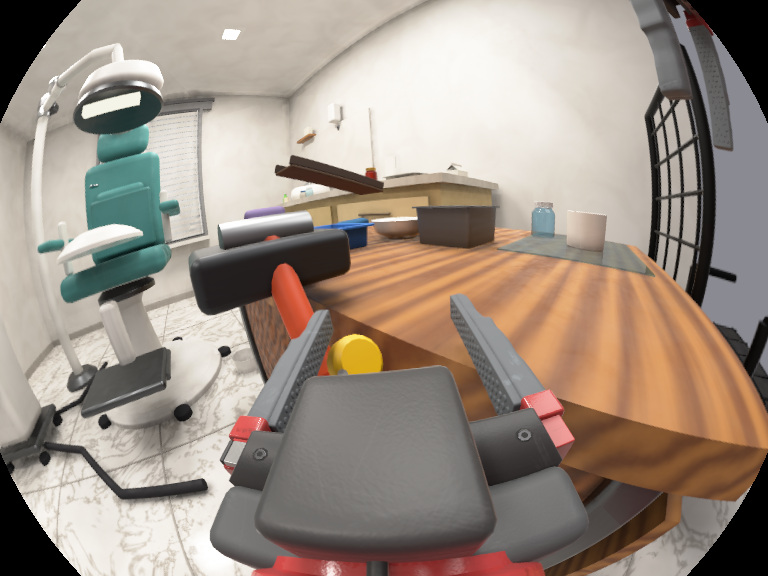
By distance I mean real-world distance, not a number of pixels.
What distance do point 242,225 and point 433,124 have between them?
82.84 inches

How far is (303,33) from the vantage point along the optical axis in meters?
1.614

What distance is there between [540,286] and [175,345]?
2266mm

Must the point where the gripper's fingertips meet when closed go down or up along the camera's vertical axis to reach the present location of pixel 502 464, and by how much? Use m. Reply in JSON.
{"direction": "down", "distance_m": 0.022}

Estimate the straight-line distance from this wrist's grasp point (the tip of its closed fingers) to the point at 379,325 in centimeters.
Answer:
3.9

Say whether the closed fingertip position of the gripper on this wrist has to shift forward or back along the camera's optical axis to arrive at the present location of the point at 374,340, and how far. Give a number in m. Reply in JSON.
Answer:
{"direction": "forward", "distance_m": 0.037}

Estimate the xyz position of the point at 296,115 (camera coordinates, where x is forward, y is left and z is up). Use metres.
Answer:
(3.155, 1.379, 2.718)

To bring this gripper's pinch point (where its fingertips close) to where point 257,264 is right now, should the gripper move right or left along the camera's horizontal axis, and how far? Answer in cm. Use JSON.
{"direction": "left", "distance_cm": 10.8}

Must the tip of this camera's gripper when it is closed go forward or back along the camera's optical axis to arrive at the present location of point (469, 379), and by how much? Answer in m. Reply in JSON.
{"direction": "back", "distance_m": 0.024}

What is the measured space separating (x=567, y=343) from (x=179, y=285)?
3984 mm

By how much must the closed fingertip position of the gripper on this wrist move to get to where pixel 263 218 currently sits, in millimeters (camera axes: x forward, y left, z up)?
(40, 115, 81)

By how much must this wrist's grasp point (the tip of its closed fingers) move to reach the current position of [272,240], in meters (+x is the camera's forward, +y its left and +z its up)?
(0.036, 0.102, 0.059)

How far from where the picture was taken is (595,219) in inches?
16.65

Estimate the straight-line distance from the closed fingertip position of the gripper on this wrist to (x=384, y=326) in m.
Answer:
0.037

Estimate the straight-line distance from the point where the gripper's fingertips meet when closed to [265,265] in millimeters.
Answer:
112

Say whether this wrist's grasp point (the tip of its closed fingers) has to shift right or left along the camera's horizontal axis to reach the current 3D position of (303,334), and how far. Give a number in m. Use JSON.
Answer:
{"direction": "left", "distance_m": 0.050}

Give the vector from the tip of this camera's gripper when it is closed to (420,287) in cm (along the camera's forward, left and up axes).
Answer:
(12.0, -3.8, 1.8)

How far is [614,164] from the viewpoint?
3.055 ft

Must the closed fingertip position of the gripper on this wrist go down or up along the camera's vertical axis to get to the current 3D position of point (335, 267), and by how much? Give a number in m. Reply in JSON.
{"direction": "up", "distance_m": 0.038}

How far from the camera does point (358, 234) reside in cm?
57.3
